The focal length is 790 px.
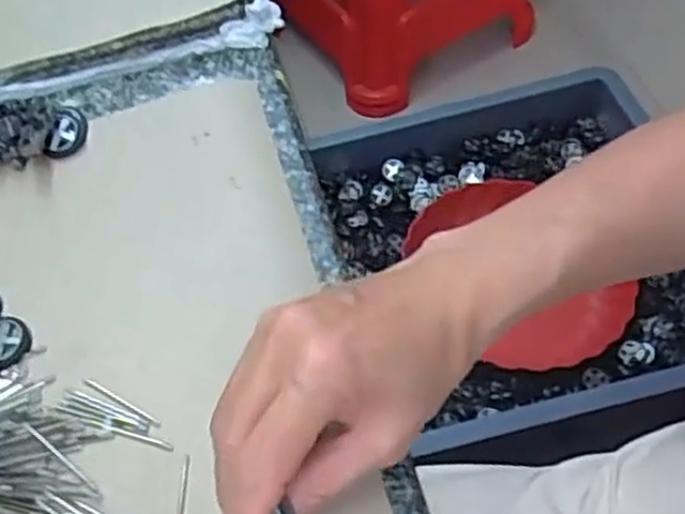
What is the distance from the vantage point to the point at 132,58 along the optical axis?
47.6cm

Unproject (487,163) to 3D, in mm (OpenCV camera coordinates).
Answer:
(173, -112, 960)

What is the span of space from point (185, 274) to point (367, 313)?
13.6 cm

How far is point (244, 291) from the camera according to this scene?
37.4 centimetres

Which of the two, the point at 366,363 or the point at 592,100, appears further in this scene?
the point at 592,100

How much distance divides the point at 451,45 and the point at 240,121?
1.038 meters

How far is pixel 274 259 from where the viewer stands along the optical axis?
1.265 ft

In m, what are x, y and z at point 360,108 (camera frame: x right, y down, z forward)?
(0.031, -0.263, 1.408)

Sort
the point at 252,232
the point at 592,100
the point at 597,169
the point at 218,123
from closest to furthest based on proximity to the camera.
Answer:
the point at 597,169, the point at 252,232, the point at 218,123, the point at 592,100

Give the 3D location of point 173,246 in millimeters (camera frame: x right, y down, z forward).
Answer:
(-84, -5, 392)

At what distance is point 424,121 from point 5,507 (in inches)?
28.40

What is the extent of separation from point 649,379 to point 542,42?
94.3cm

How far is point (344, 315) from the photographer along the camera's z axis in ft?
0.905

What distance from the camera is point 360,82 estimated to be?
1.385 m

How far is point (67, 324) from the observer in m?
0.370

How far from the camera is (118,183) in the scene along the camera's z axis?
0.418m

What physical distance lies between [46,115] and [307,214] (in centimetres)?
16.0

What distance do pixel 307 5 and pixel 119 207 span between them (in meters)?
0.992

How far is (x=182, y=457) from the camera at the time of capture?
32.6 cm

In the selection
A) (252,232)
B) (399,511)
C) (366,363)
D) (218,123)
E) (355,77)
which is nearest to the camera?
(366,363)

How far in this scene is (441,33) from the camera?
139.0 centimetres

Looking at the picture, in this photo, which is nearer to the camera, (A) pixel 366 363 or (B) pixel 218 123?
(A) pixel 366 363

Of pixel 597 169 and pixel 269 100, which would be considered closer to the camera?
pixel 597 169
